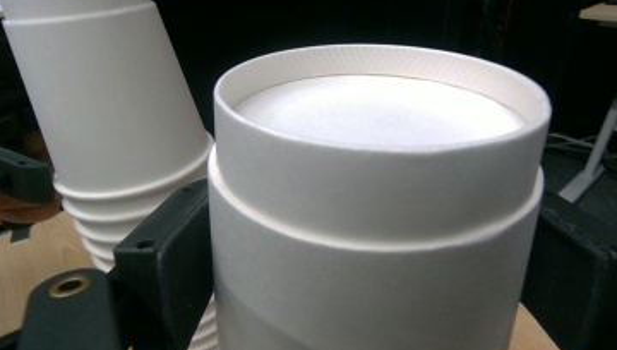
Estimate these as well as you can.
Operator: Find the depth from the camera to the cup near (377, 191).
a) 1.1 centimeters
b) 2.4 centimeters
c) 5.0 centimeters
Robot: c) 5.0 centimeters
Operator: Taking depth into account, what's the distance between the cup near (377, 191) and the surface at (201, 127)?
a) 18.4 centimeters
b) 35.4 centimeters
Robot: a) 18.4 centimeters
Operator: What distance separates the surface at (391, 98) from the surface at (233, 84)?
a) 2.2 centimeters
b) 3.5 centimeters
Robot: b) 3.5 centimeters
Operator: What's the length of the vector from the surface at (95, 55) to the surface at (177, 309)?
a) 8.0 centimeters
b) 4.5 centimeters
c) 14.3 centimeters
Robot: c) 14.3 centimeters
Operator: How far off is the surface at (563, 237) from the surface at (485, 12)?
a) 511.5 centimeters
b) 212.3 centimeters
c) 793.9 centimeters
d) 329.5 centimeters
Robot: b) 212.3 centimeters
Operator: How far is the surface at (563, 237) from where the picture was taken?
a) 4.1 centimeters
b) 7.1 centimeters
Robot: b) 7.1 centimeters
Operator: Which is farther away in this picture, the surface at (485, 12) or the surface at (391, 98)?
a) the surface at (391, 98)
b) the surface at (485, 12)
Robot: b) the surface at (485, 12)
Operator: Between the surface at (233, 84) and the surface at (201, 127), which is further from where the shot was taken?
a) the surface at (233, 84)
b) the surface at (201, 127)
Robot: b) the surface at (201, 127)
